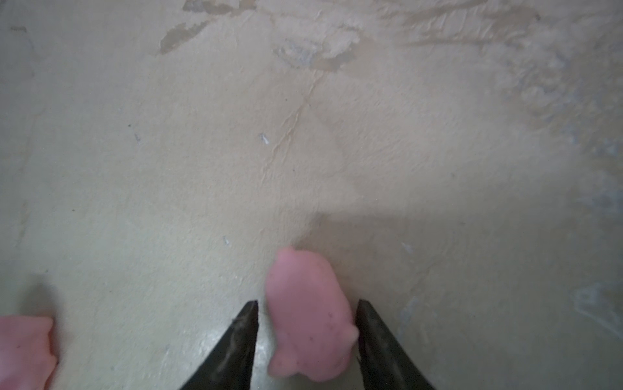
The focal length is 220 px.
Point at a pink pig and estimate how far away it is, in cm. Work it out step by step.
Pixel: (316, 333)
Endpoints: (269, 315), (351, 313)
Span in the image = sqrt((351 - 269)^2 + (315 - 313)^2) = 82 px
Physical span ≈ 3.2 cm
Depth = focal length * physical span / span in the image = 220 * 3.2 / 82 = 8.6 cm
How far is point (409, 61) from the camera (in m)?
0.11
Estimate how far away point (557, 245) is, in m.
0.09
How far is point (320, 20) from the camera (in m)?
0.12
